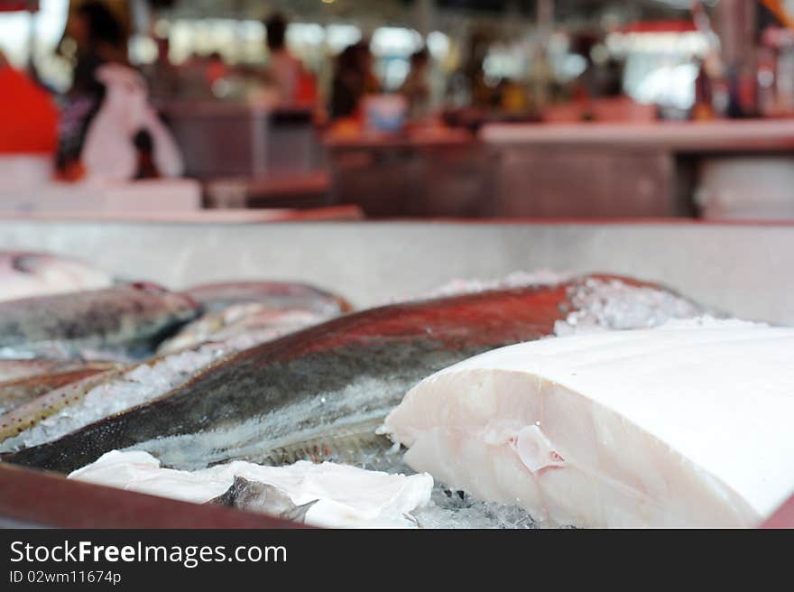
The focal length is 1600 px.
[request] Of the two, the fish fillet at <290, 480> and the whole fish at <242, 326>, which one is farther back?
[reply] whole fish
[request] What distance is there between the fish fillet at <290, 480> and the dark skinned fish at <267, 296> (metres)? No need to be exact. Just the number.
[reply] 0.6
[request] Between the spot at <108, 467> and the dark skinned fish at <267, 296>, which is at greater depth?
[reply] dark skinned fish at <267, 296>
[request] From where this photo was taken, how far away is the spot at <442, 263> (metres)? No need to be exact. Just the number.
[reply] 1.9
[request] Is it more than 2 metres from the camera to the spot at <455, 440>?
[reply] nope
